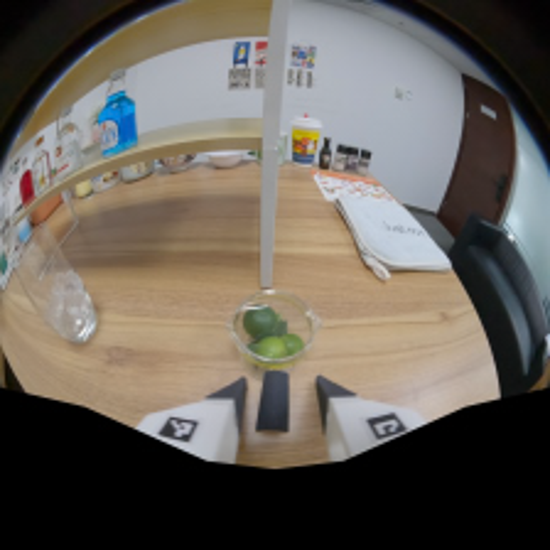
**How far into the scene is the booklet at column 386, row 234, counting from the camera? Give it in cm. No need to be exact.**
Along the camera's viewing axis, the booklet at column 386, row 234 is 30 cm out.

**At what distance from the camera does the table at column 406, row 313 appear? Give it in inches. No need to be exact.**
The z-distance from the camera to the table at column 406, row 313 is 9 in.

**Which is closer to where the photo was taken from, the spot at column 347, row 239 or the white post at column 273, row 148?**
Of the spot at column 347, row 239 and the white post at column 273, row 148, the lower depth value goes to the white post at column 273, row 148.

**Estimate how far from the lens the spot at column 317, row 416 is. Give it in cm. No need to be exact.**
The estimated depth of the spot at column 317, row 416 from the camera is 15 cm.

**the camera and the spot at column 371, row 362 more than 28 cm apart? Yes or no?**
No.

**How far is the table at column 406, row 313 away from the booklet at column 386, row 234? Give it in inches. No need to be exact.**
Going straight from the table at column 406, row 313 to the booklet at column 386, row 234 covers 5 in.

